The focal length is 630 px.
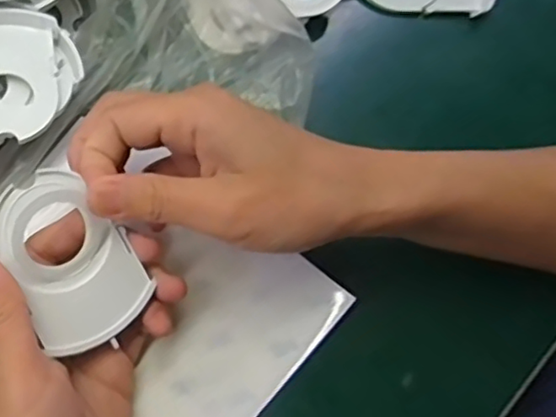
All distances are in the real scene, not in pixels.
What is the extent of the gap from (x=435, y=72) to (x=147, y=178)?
0.689 ft

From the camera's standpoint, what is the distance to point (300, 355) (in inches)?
12.59

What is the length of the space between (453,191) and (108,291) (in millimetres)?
153

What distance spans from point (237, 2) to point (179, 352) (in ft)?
0.60

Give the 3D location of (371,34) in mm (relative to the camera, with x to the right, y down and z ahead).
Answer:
(51, -104, 400)

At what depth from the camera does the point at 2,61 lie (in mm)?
300

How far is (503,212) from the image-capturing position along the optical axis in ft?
0.98

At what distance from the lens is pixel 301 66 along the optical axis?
34.9 cm

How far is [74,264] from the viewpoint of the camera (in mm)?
264

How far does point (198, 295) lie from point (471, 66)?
0.21m

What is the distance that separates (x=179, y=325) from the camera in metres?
0.32

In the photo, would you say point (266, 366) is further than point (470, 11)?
No

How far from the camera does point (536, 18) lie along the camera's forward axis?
0.42 m

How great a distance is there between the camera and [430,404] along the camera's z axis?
13.27 inches

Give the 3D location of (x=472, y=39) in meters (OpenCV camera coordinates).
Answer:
(0.108, -0.101, 0.412)

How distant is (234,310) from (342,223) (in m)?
0.08

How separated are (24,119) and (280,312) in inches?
6.17

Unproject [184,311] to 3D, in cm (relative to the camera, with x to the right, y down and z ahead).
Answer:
(-4.7, 5.1, 31.7)

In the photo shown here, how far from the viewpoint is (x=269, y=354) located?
1.044 feet
